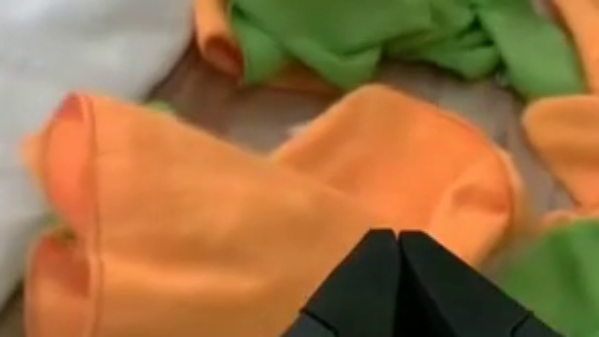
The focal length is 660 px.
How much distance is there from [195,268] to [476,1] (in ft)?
1.188

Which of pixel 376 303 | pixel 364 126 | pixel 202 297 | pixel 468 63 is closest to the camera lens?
pixel 376 303

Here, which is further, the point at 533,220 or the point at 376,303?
the point at 533,220

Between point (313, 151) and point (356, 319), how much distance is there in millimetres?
332

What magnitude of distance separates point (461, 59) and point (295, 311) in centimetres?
28.7

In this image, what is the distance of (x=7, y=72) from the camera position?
14.84 inches

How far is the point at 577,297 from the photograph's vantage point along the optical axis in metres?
0.377

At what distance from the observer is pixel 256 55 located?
17.18 inches

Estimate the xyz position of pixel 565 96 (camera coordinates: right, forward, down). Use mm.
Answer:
(201, 481, -54)

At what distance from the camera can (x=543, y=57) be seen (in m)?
0.519

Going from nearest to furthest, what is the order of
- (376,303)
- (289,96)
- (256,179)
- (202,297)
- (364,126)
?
(376,303) → (202,297) → (256,179) → (364,126) → (289,96)

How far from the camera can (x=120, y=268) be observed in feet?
0.916

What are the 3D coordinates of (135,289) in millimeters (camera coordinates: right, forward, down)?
(-67, 275, 49)

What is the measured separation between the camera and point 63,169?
296mm

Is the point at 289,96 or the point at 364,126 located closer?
the point at 364,126

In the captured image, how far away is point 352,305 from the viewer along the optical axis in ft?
0.250

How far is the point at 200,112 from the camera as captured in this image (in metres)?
0.441

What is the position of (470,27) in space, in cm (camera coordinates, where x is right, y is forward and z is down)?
(14.4, 54.1, -11.9)

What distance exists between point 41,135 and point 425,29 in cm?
28.8

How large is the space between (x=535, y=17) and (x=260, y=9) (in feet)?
0.866

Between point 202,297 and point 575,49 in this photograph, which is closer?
point 202,297

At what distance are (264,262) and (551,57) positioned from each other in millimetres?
332

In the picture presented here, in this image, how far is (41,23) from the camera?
1.326 feet
